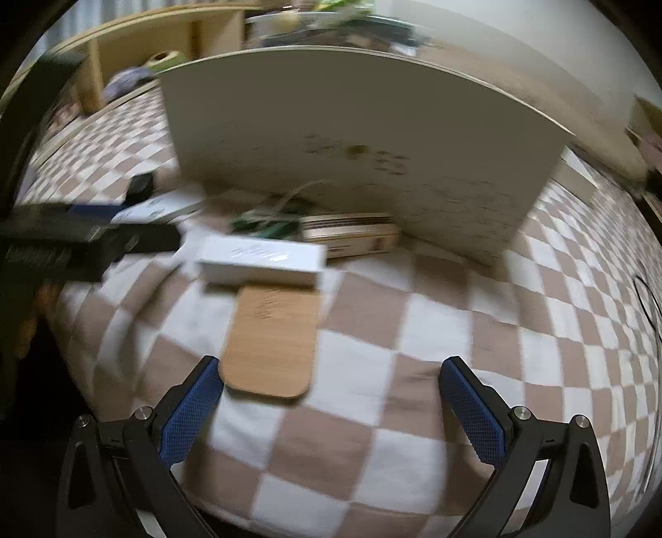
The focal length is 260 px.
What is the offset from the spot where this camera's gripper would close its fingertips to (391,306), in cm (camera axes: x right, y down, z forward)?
(3.0, -2.5, 0.4)

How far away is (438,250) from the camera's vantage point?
16.4 cm

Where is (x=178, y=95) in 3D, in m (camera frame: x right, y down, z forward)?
(-0.125, -0.152, 0.134)

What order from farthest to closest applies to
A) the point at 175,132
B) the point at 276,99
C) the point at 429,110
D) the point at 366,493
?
the point at 175,132
the point at 276,99
the point at 429,110
the point at 366,493

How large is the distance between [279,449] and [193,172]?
234 millimetres

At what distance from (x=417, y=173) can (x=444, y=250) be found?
2.29 inches

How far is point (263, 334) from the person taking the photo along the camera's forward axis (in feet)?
0.364

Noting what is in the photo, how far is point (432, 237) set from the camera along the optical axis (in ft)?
0.545

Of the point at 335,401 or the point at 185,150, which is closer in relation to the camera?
the point at 335,401

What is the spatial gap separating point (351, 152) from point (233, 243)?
0.087 meters

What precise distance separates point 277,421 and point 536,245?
253mm

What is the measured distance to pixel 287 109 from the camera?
12.9cm

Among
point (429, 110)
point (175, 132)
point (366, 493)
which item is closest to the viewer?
point (366, 493)

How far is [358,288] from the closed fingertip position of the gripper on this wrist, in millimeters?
38

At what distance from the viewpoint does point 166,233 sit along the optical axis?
0.112m

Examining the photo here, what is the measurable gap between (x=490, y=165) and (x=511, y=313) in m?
0.092

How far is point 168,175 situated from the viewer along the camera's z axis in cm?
20.3

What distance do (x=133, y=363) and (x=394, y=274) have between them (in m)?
0.155

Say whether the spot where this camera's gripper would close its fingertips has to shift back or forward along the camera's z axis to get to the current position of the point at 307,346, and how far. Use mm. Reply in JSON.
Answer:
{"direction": "back", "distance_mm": 20}

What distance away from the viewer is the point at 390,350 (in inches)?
4.62

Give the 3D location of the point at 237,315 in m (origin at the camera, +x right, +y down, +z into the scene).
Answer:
(-0.045, 0.015, 0.115)

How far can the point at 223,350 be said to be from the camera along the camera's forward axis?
105mm

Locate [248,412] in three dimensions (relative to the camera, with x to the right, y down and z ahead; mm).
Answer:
(-36, 55, 95)

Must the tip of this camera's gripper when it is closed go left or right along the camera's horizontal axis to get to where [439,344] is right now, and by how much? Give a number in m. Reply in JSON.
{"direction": "right", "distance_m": 0.053}

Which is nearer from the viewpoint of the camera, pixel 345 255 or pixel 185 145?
pixel 345 255

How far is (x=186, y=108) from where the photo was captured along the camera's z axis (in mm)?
143

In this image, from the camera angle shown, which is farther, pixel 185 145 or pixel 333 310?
pixel 185 145
